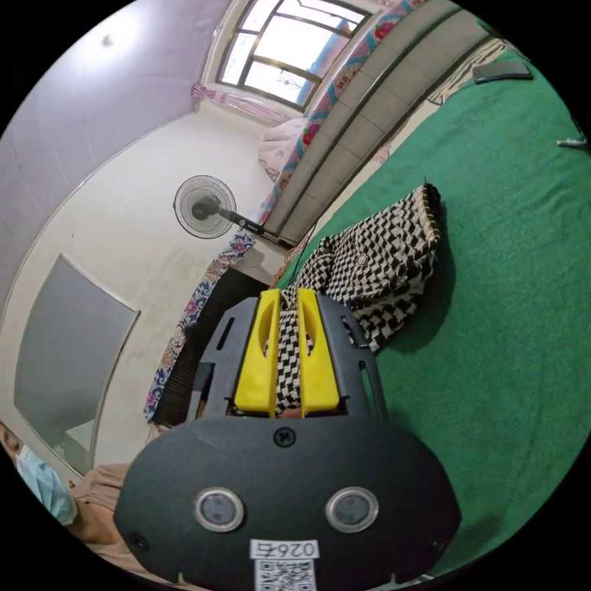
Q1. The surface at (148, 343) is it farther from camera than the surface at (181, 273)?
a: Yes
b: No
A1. b

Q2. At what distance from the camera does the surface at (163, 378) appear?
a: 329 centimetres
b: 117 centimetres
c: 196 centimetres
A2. b

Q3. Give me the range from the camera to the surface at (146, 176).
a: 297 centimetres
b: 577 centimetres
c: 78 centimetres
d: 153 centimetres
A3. d

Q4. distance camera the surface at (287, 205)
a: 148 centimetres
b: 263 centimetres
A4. a

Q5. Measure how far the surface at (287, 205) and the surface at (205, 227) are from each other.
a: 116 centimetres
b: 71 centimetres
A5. b

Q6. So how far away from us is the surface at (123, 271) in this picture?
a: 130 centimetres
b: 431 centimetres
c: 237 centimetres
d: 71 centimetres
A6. a

